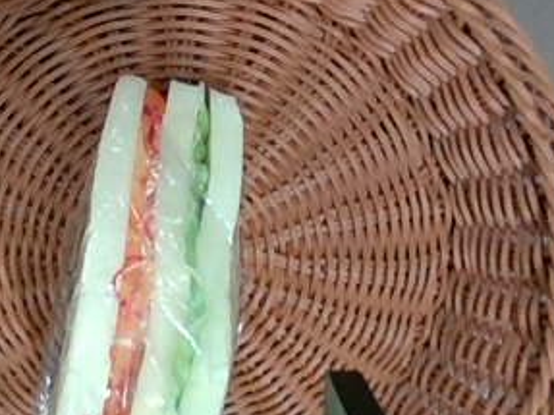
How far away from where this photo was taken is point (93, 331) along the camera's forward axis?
216mm

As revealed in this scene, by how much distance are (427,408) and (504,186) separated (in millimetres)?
98

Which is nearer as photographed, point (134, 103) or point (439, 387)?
point (134, 103)

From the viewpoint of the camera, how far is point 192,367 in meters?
0.223

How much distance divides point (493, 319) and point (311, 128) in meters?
0.101

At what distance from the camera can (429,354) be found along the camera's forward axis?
1.054ft

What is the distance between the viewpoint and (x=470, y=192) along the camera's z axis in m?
0.298

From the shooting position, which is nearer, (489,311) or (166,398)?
(166,398)

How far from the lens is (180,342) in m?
0.224

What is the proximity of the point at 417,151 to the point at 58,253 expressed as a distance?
0.149 meters

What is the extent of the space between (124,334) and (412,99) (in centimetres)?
14.9

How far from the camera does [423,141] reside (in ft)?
0.989

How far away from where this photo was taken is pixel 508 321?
0.957 ft

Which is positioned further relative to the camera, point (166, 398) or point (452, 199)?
point (452, 199)

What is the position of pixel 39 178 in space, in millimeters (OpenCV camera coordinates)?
(-95, -12, 291)

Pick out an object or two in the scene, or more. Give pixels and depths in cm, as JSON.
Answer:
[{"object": "basket", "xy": [402, 166], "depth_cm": 30.2}]

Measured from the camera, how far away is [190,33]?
11.07 inches

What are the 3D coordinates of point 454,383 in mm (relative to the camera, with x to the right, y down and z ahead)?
(70, 69, 310)
